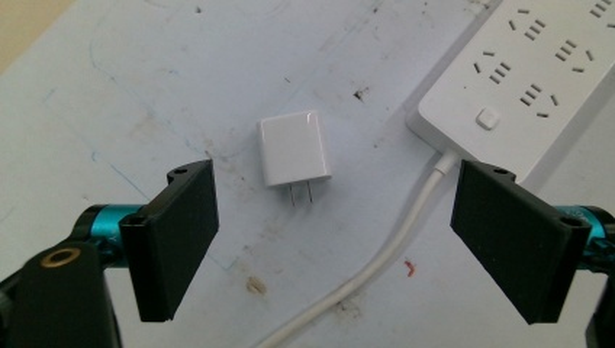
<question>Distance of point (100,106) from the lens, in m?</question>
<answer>0.257 meters</answer>
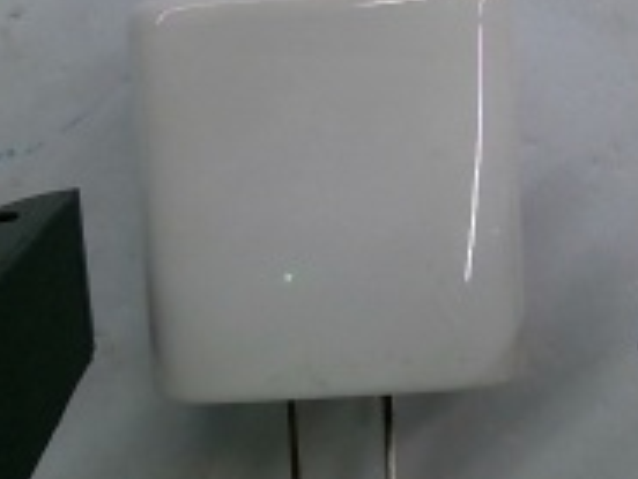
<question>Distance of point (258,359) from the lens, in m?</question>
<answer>0.089 meters</answer>
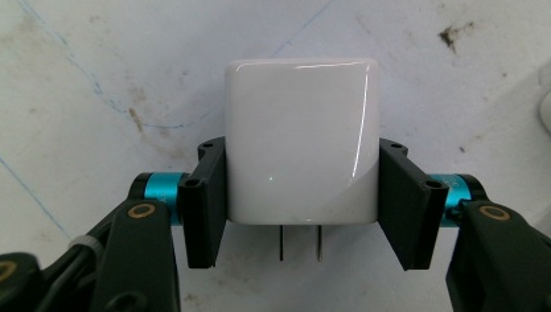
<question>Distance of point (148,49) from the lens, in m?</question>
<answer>0.115 meters</answer>
